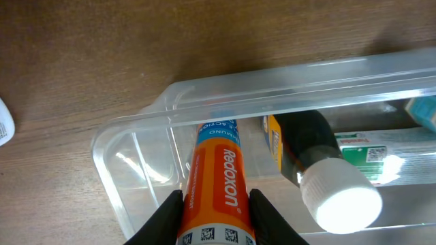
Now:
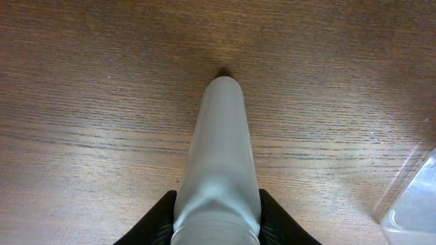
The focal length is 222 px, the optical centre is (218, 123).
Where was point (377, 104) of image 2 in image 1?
[95, 71]
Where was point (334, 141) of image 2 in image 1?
[89, 110]
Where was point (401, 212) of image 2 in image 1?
hidden
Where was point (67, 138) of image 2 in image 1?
out of view
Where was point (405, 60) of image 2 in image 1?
[85, 32]
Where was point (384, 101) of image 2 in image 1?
[98, 68]
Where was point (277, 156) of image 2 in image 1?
[58, 134]
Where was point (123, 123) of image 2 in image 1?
out of view
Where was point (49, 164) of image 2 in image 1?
out of view
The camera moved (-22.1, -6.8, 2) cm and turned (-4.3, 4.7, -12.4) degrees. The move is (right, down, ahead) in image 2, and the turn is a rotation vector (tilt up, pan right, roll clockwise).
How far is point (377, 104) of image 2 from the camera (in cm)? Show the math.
In image 1: (95, 71)
Lens distortion: small
Corrected for the turn = (95, 71) rotated by (4.3, -4.7, 12.4) degrees = (84, 21)
Parallax in x = 84 − 377 = -293 px
Pixels from centre = 84 − 218 = -134 px
Depth = (focal length × move right − pixels from centre × move ahead) / parallax = (222 × (-22.1) − (-134) × 2) / (-293) = (-4906.2 − (-268)) / (-293) = -4638.2 / (-293) = 15.8 cm
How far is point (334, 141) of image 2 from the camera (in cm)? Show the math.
In image 1: (89, 110)
Lens distortion: small
Corrected for the turn = (89, 110) rotated by (4.3, -4.7, 12.4) degrees = (70, 61)
Parallax in x = 70 − 334 = -264 px
Pixels from centre = 70 − 218 = -148 px
Depth = (focal length × move right − pixels from centre × move ahead) / parallax = (222 × (-22.1) − (-148) × 2) / (-264) = (-4906.2 − (-296)) / (-264) = -4610.2 / (-264) = 17.5 cm
